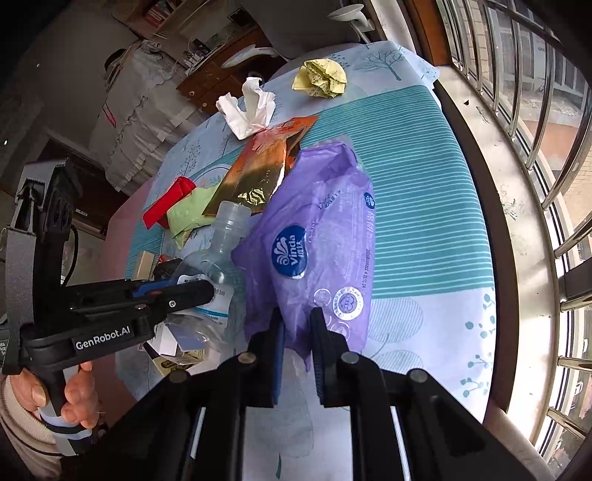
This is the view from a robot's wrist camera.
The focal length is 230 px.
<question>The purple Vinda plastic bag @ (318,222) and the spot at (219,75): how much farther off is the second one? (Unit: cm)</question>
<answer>About 83.9 cm.</answer>
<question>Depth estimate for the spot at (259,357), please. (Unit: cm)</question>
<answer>7.9 cm.</answer>
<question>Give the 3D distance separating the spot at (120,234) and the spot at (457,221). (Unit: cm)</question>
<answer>158.7 cm or so.</answer>
